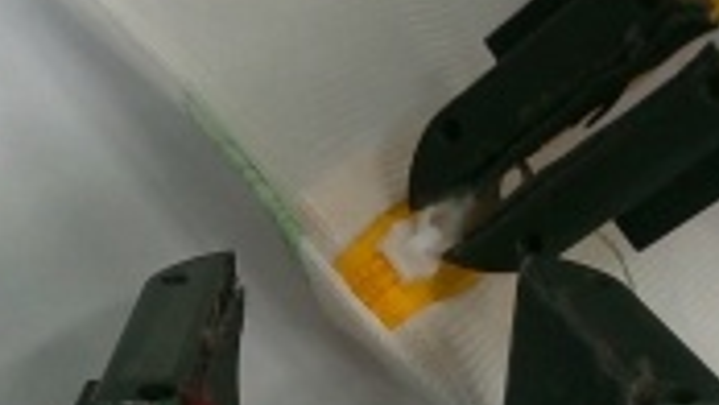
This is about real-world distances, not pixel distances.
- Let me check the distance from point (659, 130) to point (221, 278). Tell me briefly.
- About 6.5 centimetres apart.
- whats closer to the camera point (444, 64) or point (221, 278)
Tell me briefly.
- Looks like point (221, 278).
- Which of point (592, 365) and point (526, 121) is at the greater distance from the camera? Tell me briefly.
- It's point (526, 121).
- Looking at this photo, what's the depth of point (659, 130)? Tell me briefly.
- 12.5 centimetres from the camera.
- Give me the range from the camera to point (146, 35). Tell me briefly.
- It's about 15.4 centimetres away.
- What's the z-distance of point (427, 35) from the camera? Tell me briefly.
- The camera is 17.3 centimetres from point (427, 35).
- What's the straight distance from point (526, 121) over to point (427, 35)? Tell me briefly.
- Around 4.3 centimetres.
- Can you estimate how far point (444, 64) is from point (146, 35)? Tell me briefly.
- Around 5.5 centimetres.
